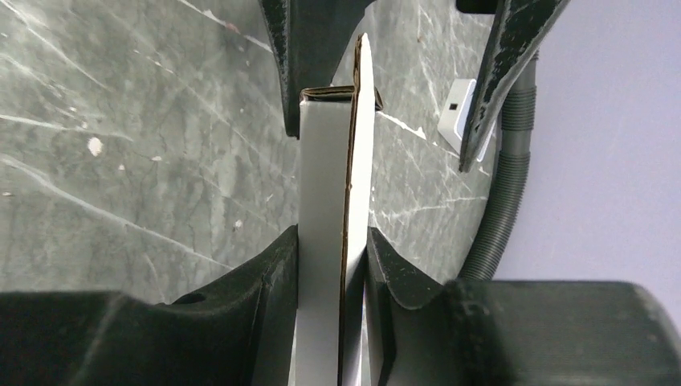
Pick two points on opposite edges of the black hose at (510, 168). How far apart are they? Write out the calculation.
Real size ≈ 4.9 cm
Endpoints: (496, 164), (528, 173)
Size in the image = √((528 - 496)² + (173 - 164)²) = 33 px
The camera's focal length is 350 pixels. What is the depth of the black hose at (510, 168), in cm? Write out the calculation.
Distance from the camera = focal length · real size / size in the image = 350 · 4.9 / 33 = 52.0 cm
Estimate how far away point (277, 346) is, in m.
0.087
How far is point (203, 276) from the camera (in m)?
0.225
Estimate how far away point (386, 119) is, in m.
0.330
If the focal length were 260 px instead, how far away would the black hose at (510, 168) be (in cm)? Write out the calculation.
Distance from the camera = focal length · real size / size in the image = 260 · 4.9 / 33 = 38.6 cm
